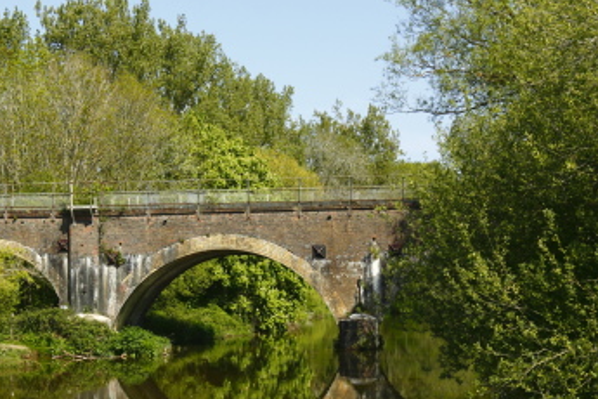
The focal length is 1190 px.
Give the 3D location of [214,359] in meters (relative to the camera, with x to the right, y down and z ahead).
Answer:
(-2.71, 5.15, 38.08)

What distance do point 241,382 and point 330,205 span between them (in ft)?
20.6

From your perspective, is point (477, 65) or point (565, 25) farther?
point (477, 65)

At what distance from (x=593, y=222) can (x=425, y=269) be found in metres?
6.95

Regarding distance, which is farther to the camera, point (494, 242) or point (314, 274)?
point (314, 274)

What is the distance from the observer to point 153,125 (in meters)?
48.7

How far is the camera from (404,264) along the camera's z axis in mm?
23440

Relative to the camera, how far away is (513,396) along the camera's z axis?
21639 mm

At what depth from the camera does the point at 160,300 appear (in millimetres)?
45396

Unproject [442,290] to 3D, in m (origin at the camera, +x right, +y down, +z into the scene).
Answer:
(2.43, 1.56, 20.74)

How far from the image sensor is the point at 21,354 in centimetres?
3324

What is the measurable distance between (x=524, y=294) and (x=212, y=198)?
858 inches

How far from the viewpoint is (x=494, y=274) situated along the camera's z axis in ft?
50.4

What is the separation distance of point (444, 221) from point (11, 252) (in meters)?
19.7

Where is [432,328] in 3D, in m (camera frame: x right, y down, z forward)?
(2.43, 2.38, 22.30)

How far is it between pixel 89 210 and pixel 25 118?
36.6ft

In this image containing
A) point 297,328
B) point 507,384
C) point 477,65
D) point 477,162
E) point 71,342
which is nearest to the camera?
point 507,384

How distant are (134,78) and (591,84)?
3819 centimetres

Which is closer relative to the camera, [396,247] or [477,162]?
[477,162]

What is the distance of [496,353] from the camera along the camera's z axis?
1450 cm

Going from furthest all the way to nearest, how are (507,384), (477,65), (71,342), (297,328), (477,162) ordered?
1. (297,328)
2. (71,342)
3. (477,65)
4. (477,162)
5. (507,384)

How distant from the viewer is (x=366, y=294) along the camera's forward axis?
35.8 m

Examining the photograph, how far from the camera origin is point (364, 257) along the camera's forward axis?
1404 inches
